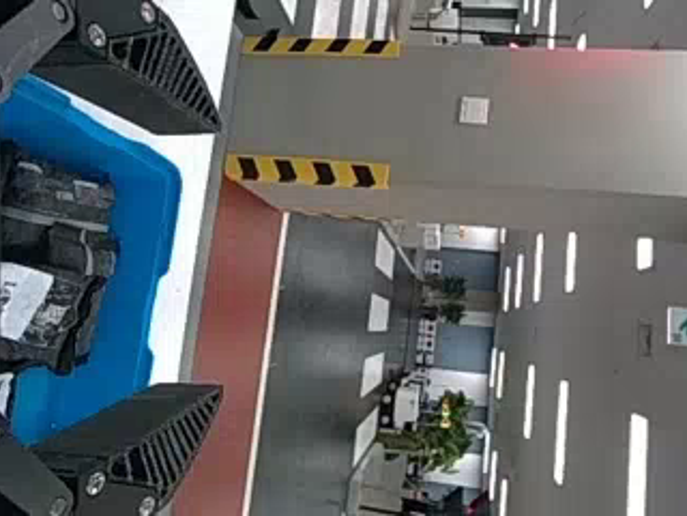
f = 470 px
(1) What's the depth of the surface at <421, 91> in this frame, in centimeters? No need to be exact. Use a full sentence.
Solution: In camera coordinates, the surface at <421, 91> has a depth of 216 centimeters.
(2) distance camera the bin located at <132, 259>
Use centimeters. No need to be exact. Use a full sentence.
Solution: The bin located at <132, 259> appears at a camera distance of 51 centimeters.
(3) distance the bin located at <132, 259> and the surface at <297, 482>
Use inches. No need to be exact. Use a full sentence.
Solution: From the bin located at <132, 259> to the surface at <297, 482> it is 155 inches.
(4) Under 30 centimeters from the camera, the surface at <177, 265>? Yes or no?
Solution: no
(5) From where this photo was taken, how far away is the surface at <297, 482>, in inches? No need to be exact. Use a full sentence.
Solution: In this image, the depth of the surface at <297, 482> is roughly 156 inches.
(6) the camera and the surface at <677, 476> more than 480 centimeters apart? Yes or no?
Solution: no
